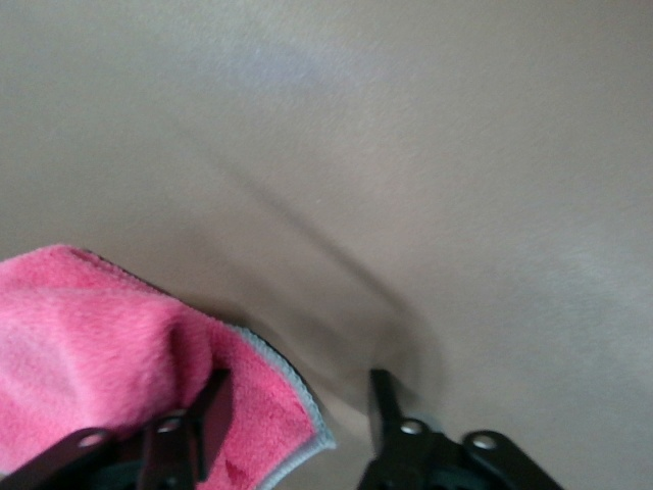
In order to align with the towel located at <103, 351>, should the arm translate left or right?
It's left for the towel located at <103, 351>.
